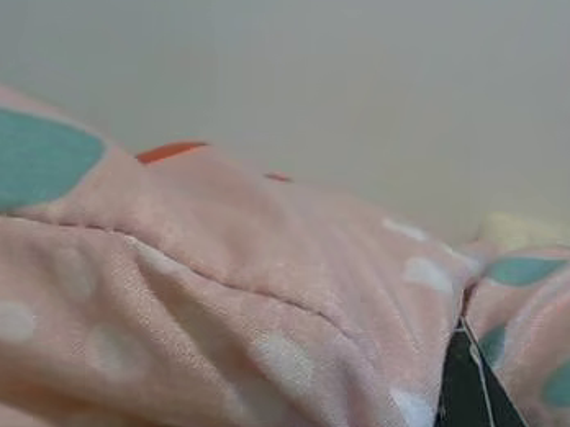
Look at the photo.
Work out how much farther the spot at pixel [348, 58] lies from the camera than the spot at pixel [28, 247] does. Report lengths in metres.

About 0.755 m.

More than 0.1 m between the camera and the spot at pixel [151, 331]?

No.

which is deeper the spotted pillow fabric at [153, 305] or the spot at pixel [552, 216]

The spot at pixel [552, 216].

How far into the scene is the spot at pixel [294, 354], counting from the camera? Report lengths in metres.

About 0.068 m.

What's the z-distance of the spot at pixel [184, 287] from the camera? Report lengths in metres.

About 0.071 m.

Along the viewing direction, how far away is the spot at pixel [241, 233]? Report lengths in metres.

About 0.078 m.

Could you tell me how far apart the spot at pixel [184, 287] and the spotted pillow fabric at [153, 305] really are? Report lengths in metres.

About 0.005 m.

